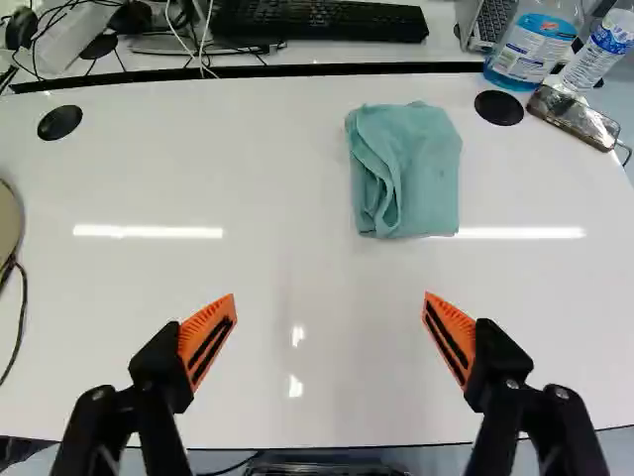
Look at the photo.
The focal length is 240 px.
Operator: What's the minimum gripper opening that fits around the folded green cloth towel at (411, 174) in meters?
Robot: 0.167
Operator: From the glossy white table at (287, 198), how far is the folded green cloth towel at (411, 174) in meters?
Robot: 0.192
